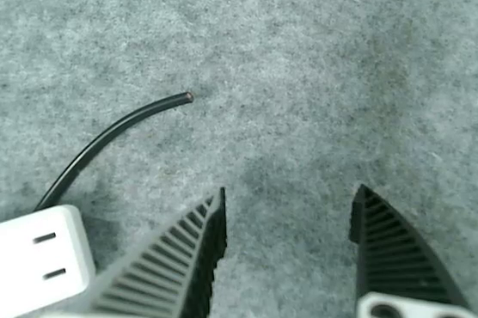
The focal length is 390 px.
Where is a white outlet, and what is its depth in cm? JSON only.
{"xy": [32, 266], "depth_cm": 11.3}
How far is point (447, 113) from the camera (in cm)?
14.7
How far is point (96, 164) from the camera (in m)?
0.139
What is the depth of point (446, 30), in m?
0.151
